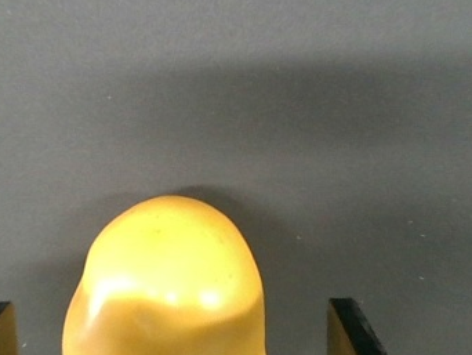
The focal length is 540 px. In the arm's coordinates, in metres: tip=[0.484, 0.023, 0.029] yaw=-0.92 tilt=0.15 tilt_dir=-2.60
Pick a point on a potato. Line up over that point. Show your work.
Potato: at (164, 328)
Spot straight below the gripper: (173, 335)
Gap right in the picture: about -0.001 m
Gap up in the picture: about 0.012 m
Picture right, in the arm's axes = (cos(yaw), sin(yaw)) = (cos(-0.92), sin(-0.92)) = (0.606, -0.796)
Picture up, in the arm's axes = (-sin(yaw), cos(yaw)) = (0.796, 0.606)
Move = gap right * picture right + gap up * picture up = -0.001 * (0.606, -0.796) + 0.012 * (0.796, 0.606) = (0.009, 0.008) m
Goal = tip + move = (0.484, 0.023) + (0.009, 0.008) = (0.493, 0.031) m
Length of the move = sqrt(0.009^2 + 0.008^2) = 0.012 m
Lined up already (within 0.02 m)? 0.012 < 0.02, so yes
